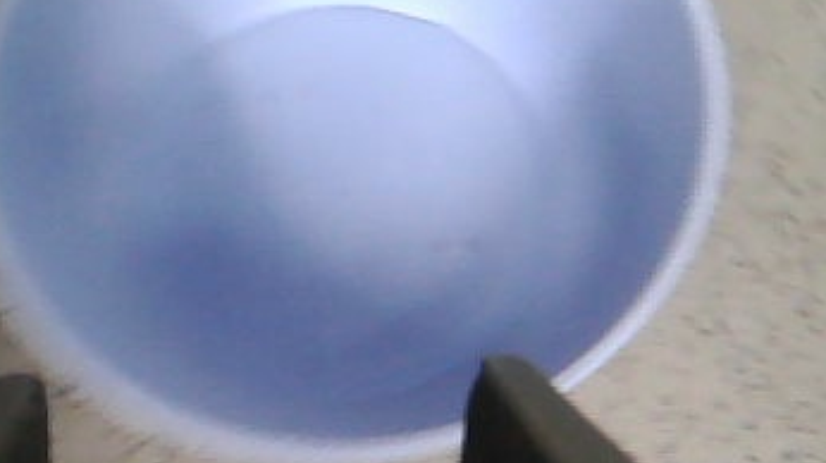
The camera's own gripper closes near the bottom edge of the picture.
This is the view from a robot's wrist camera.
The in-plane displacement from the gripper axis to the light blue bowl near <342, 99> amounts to 2.2 centimeters right and 2.6 centimeters down.
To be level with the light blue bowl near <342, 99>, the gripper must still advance 18.4 centimeters.
